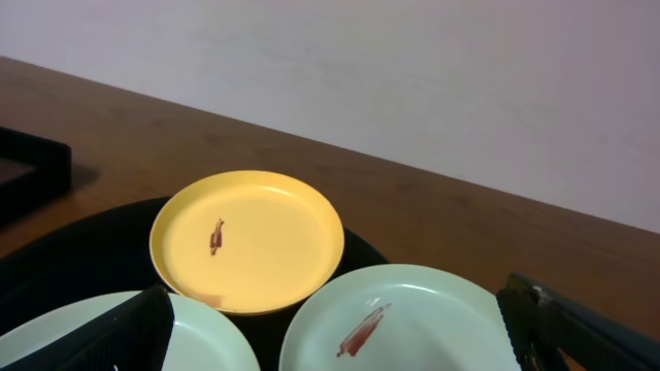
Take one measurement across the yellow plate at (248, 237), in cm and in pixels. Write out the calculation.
Actual size ≈ 18.2 cm
Edges: (150, 242), (343, 242)
Size in the image = 343 − 150 = 193 px
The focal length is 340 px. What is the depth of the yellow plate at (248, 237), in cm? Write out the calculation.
Depth = focal length × actual size / size in the image = 340 × 18.2 / 193 = 32.1 cm
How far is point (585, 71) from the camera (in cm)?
48.6
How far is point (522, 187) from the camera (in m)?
0.578
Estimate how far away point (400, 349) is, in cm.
27.0
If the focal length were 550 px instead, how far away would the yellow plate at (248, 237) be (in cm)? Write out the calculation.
Depth = focal length × actual size / size in the image = 550 × 18.2 / 193 = 51.9 cm
